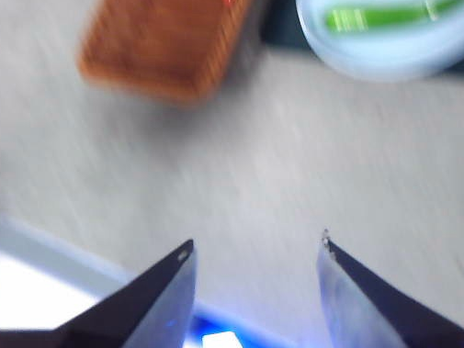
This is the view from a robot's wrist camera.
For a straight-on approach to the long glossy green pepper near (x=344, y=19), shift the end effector 3.6 inches to the right and 2.4 inches up.
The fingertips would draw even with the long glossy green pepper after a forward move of 14.3 inches.
